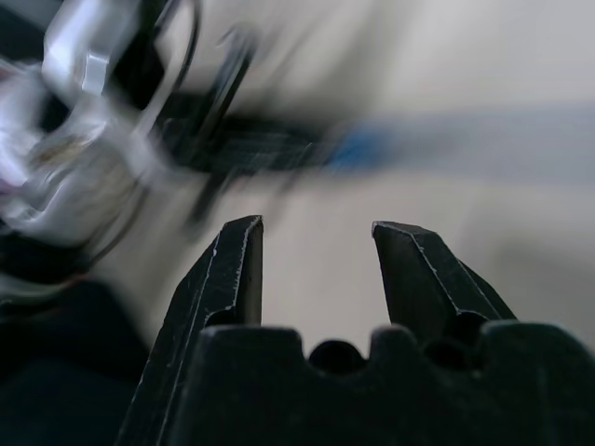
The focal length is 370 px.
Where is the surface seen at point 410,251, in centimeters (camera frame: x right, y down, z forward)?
(2.5, 0.6, 8.3)

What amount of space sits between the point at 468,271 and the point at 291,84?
20.6 cm

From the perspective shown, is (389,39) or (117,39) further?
(389,39)

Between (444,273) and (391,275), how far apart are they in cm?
3.0

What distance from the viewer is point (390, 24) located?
0.688 ft

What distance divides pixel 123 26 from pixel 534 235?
16.7cm

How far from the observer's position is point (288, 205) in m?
0.193

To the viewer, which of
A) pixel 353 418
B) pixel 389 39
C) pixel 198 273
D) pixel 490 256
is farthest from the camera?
pixel 389 39

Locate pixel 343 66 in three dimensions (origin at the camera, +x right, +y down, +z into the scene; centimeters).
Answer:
(2.7, -9.4, 22.1)

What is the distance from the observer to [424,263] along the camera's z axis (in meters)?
0.075

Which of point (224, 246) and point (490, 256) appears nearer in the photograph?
point (224, 246)

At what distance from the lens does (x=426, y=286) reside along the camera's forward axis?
74 mm

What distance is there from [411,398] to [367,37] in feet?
0.713

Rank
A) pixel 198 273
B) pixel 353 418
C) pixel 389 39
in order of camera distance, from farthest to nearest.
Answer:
pixel 389 39 > pixel 198 273 > pixel 353 418

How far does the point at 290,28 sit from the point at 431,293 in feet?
0.894

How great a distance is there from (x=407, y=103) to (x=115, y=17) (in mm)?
131

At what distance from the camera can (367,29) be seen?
0.727 feet

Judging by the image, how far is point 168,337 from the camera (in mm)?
60

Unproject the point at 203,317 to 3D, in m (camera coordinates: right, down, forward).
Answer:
(-0.016, 0.016, 0.060)

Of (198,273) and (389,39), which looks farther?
(389,39)

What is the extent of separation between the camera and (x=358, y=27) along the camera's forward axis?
0.228 m

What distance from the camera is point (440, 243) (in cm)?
8.1

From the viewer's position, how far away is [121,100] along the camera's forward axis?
0.160 m
